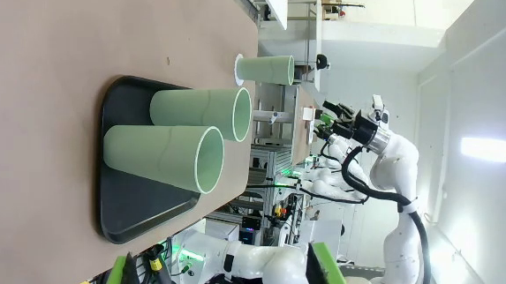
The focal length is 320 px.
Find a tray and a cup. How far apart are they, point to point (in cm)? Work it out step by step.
Tray: pixel (133, 204), depth ≈ 52.2 cm
Cup: pixel (177, 155), depth ≈ 37.5 cm
Difference across the image ≈ 13.4 cm
Depth difference = 52.2 − 37.5 = 14.7 cm
Straight-line distance = √(difference across the image² + depth difference²) = √(13.4² + 14.7²) = 19.9 cm
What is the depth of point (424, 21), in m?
3.413
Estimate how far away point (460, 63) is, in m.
2.824
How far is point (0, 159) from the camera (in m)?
0.285
